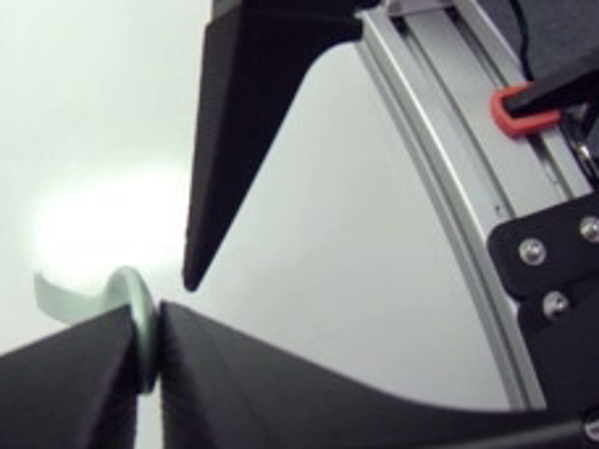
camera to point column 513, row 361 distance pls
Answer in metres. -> In this image, the depth of point column 513, row 361 is roughly 0.279 metres.
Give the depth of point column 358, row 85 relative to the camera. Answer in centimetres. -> The camera sees point column 358, row 85 at a depth of 38.7 centimetres.
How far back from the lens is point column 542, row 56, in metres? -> Point column 542, row 56 has a depth from the camera of 1.338 metres.
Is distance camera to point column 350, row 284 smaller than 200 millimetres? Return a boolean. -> false
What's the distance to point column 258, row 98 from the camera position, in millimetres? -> Point column 258, row 98 lies at roughly 142 millimetres from the camera.
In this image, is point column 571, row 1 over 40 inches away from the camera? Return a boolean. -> true
